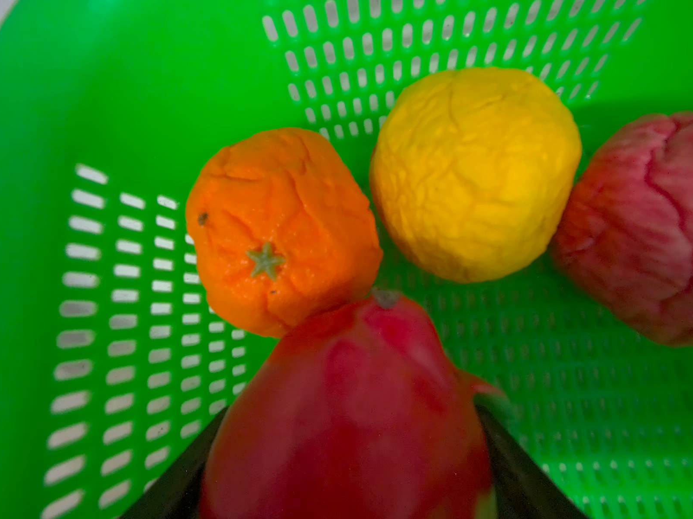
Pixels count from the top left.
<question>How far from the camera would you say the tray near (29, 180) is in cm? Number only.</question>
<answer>7.4</answer>
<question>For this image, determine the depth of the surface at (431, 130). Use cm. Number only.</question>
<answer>8.3</answer>
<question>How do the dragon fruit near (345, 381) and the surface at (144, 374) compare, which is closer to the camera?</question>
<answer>dragon fruit near (345, 381)</answer>
